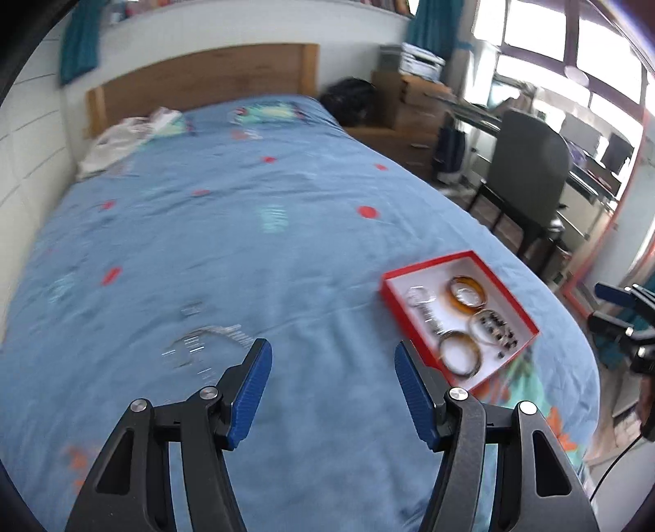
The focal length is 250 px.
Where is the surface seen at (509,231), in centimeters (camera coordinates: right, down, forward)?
(128.5, -34.9, 148.6)

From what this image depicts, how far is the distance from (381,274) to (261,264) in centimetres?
19.5

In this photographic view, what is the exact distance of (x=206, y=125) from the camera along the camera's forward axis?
941mm

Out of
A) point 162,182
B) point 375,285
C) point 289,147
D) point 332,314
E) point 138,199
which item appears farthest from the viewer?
point 289,147

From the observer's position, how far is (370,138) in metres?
1.474

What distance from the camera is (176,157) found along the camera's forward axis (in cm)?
72.4

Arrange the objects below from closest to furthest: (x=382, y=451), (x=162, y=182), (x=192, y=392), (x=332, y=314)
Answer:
(x=382, y=451) → (x=192, y=392) → (x=332, y=314) → (x=162, y=182)

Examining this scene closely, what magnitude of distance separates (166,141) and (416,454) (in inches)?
53.23

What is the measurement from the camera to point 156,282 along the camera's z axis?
0.346 m

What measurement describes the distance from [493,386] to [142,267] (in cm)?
60.3

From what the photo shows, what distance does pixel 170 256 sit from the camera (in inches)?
15.28

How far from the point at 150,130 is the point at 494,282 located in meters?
1.443

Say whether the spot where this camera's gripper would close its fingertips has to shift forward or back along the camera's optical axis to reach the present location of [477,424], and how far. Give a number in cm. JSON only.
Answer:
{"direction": "back", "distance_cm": 7.4}

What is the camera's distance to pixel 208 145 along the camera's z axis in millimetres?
804

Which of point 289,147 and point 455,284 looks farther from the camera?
point 289,147

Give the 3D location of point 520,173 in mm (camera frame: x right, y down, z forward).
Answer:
(820, -464, 806)

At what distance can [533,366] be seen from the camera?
293mm

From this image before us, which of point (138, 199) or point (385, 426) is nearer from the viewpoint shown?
point (385, 426)

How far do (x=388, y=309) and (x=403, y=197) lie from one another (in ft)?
1.202

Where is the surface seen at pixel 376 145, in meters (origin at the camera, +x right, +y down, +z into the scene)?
(0.297, -0.908, 1.530)

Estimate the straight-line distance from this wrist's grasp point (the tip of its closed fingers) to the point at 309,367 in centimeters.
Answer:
17.3

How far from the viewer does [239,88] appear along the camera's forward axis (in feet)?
3.804

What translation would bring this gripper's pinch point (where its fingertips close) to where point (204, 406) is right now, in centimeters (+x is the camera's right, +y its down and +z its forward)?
(-3.9, 0.5, -6.7)

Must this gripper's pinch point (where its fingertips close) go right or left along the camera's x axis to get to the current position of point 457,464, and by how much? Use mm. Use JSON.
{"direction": "right", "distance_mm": 32}

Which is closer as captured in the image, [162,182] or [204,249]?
[204,249]

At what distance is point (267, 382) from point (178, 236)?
0.345m

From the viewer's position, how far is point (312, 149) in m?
0.798
